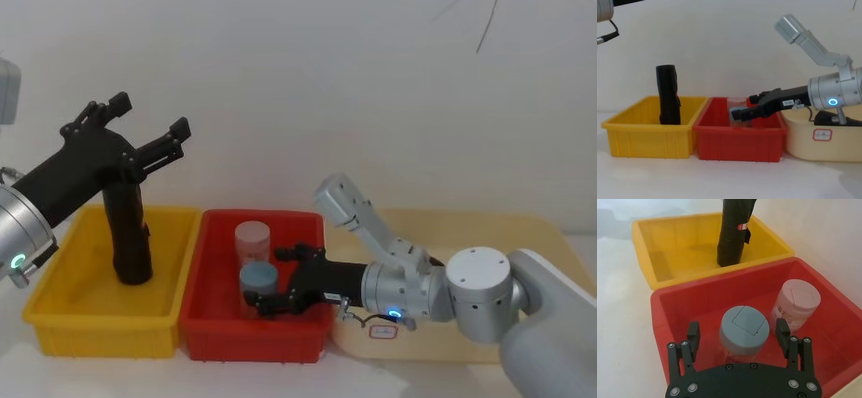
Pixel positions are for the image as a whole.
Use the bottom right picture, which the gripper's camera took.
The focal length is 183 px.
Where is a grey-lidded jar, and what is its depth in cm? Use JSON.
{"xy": [745, 328], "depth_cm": 18.0}
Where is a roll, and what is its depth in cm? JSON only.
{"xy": [735, 220], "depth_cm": 29.5}
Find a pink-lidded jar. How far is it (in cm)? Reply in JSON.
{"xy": [796, 303], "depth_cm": 21.4}
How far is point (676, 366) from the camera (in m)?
0.129
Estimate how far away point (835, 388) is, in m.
0.159
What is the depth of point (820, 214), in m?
0.325
